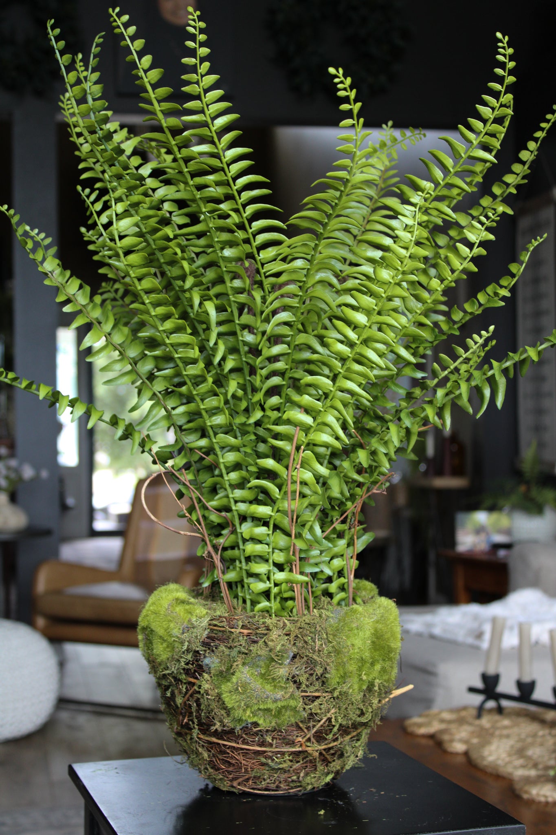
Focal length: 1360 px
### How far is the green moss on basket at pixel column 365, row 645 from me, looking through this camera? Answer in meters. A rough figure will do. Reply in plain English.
Roughly 1.20 meters.

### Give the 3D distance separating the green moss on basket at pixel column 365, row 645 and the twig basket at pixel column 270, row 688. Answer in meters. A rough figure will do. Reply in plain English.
About 0.09 meters apart.

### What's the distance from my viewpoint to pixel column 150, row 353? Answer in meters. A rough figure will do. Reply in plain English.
I'd estimate 1.22 meters.

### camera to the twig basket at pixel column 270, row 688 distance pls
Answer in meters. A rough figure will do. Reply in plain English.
Maybe 1.18 meters.

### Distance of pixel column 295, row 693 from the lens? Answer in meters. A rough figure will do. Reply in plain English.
Roughly 1.18 meters.

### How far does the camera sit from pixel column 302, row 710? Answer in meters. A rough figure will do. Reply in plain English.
It's roughly 1.18 meters from the lens.

